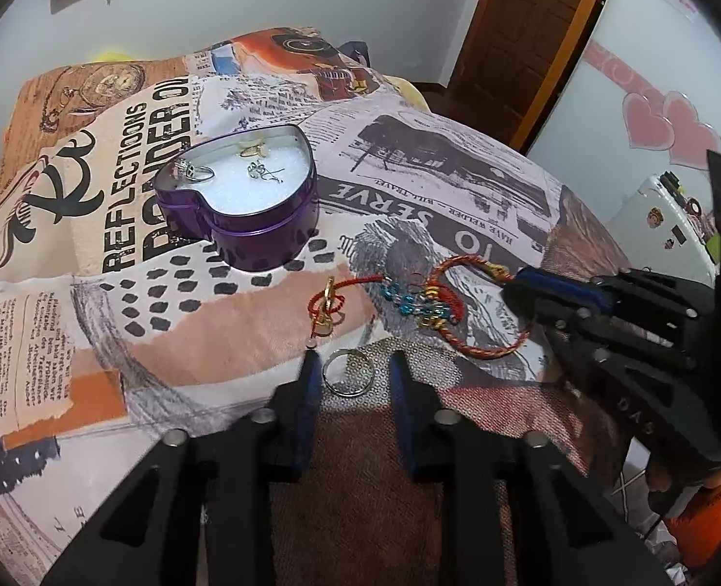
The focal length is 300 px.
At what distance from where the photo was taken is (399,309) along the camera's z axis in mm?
142

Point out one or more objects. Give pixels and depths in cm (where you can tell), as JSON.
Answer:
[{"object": "silver ring", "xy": [347, 372]}, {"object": "red string charm", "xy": [327, 307]}, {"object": "newspaper-print blanket", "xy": [453, 177], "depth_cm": 20.3}, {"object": "white appliance", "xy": [667, 225]}, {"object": "purple heart-shaped tin", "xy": [258, 234], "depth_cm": 12.9}, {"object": "red-and-gold cord bracelet", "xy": [479, 353]}]

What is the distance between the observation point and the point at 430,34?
1346 mm

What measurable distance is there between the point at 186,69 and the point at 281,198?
59.1 centimetres

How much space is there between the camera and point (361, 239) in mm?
159

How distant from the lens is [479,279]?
6.12 inches

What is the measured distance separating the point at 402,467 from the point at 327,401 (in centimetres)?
4.0

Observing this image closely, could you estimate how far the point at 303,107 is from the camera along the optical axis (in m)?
0.266

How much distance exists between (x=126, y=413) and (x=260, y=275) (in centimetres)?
9.3

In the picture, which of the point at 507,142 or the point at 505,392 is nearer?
the point at 505,392

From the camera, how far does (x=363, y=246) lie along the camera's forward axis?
157 mm

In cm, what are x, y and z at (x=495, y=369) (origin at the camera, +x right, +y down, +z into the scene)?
(6.5, 3.7, 13.0)

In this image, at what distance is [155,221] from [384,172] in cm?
16.1

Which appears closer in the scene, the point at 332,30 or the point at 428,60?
the point at 332,30

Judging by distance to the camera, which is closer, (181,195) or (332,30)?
(181,195)

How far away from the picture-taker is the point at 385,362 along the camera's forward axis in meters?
0.128

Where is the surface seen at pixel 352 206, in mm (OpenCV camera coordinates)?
(-5, -52, 174)

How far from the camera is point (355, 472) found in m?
0.097
